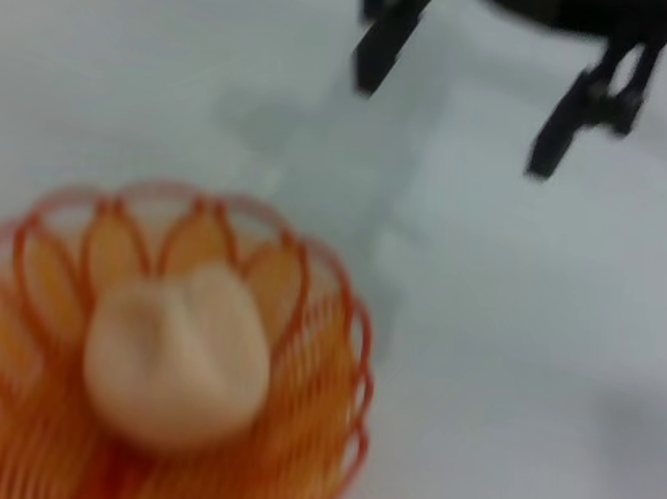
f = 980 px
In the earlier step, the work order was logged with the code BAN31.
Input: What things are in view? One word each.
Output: Bun, basket, gripper, surface
Input: Can you tell how far the point at [302, 251] is from the camera in inches?
Output: About 13.9 in.
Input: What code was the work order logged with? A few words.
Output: The code was BAN31
Input: what depth is the pastry @ [178, 359] at
[inches]
Output: About 11.0 in.
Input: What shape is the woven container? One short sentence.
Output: It is round with a looped, scalloped rim.
Input: From this vantage point, how far off is the basket @ [4, 485] in inches?
Output: About 10.7 in.
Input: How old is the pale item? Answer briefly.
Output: Can't tell from a photo
Input: Measure the point at [131, 425] to the basket @ [4, 485], straight line. [inches]
Output: About 1.5 in.
